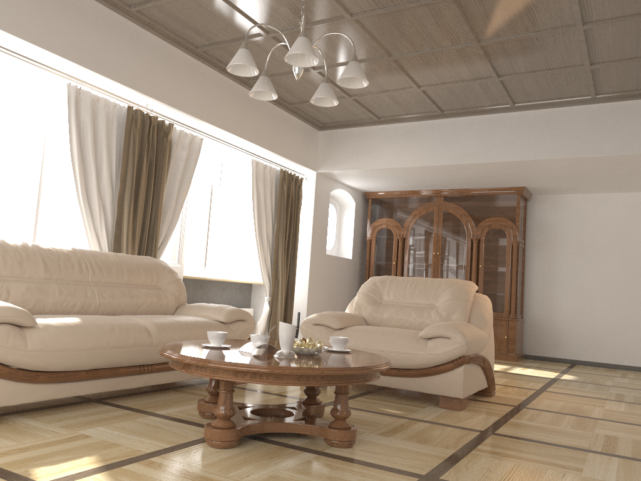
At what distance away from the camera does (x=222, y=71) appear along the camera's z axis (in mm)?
5595

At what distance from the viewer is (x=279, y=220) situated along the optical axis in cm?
681

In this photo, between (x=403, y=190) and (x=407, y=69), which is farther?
(x=403, y=190)

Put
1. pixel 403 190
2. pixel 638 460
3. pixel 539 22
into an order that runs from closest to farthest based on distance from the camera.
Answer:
pixel 638 460, pixel 539 22, pixel 403 190

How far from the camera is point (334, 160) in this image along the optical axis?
23.8 feet

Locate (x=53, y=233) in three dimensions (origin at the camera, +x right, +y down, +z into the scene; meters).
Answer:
(-2.51, -0.07, 5.23)

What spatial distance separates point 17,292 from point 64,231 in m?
2.29

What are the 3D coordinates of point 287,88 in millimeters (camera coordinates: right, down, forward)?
(-366, -1659, 6068)

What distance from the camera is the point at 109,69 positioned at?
4.46 m

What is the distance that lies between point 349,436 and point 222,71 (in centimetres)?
416

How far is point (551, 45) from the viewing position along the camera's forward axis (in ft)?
15.3

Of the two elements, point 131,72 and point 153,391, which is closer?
point 153,391

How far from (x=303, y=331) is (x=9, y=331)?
2.15 metres

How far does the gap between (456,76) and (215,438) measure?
4.28 meters

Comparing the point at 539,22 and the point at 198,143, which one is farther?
the point at 198,143

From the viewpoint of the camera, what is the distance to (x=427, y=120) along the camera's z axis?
6668mm

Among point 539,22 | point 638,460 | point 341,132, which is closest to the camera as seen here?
point 638,460

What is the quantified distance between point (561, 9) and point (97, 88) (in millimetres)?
3639

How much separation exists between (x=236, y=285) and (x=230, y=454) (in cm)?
508

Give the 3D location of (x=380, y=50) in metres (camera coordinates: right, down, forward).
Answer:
(0.54, -1.69, 4.93)

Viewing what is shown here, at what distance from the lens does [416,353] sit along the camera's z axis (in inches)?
148

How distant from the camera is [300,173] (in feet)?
23.6

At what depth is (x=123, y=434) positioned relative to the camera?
8.30 feet
